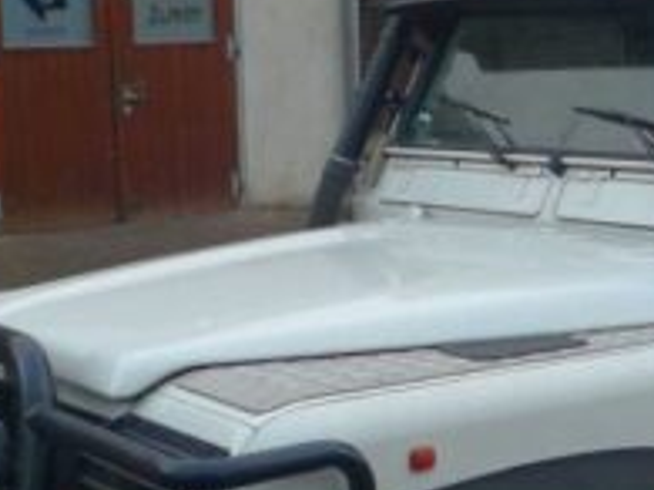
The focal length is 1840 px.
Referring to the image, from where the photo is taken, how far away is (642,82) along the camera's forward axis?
4067 mm

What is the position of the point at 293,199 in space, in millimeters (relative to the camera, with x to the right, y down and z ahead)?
(-252, -349, 14232)

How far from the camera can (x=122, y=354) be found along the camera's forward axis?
10.6 ft

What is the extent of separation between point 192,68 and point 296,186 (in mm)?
1302

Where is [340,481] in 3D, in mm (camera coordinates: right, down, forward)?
(22, 369, 2883)

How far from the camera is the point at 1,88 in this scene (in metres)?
12.6

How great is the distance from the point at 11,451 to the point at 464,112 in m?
1.72

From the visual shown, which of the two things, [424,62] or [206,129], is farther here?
[206,129]

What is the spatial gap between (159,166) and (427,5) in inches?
351

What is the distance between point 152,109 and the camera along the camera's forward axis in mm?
13339

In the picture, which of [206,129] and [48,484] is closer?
[48,484]

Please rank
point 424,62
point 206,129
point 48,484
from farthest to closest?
point 206,129 > point 424,62 > point 48,484

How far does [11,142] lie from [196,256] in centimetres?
870

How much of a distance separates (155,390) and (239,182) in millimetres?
10729

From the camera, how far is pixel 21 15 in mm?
12683

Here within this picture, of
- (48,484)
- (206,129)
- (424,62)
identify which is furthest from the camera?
(206,129)

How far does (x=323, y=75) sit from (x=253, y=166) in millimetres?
930

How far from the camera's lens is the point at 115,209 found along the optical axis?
13262 mm

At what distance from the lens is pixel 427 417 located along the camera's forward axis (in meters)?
2.95

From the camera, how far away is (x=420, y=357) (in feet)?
10.6

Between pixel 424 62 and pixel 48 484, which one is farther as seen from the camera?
pixel 424 62

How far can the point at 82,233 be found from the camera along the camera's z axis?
513 inches

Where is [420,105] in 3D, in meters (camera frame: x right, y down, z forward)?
(0.24, -0.36, 4.76)
